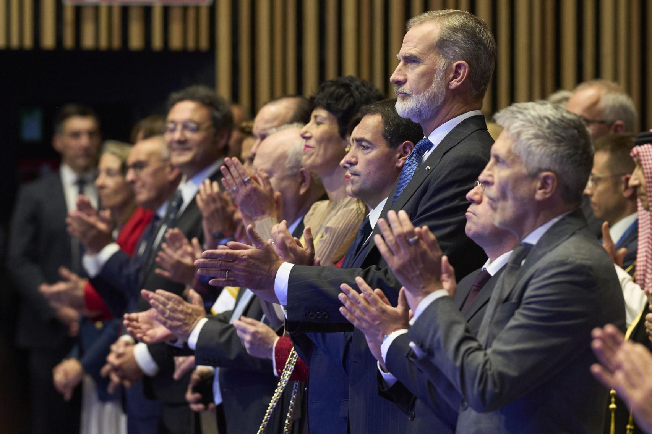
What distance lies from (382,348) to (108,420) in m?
6.48

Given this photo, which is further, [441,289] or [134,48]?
[134,48]

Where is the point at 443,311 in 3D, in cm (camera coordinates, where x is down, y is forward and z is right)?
(19, 366, 24)

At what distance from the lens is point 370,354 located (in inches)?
188

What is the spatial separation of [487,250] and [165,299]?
2.38 metres

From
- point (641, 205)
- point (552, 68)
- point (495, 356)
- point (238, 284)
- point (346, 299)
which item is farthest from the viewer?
point (552, 68)

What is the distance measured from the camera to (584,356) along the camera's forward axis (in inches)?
142

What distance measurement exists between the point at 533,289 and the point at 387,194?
189 cm

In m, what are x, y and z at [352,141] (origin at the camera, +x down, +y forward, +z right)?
(-0.23, 5.51, 0.08)

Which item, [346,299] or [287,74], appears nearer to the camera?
[346,299]

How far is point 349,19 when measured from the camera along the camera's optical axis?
36.9ft

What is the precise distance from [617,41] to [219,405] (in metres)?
4.96

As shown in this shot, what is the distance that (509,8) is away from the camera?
36.3 ft

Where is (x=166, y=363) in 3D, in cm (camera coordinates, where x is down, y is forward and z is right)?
(66, 816, -72)

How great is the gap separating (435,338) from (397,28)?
7704 millimetres

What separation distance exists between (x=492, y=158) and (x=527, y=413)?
607 mm

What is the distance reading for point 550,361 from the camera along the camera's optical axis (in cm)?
348

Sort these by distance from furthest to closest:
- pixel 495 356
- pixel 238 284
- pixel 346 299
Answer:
pixel 238 284
pixel 346 299
pixel 495 356

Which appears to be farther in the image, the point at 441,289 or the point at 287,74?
the point at 287,74

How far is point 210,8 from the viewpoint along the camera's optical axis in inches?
450

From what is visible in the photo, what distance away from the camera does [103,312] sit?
1032 cm

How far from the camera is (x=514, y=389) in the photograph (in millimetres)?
3482

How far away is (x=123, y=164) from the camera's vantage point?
10758 millimetres
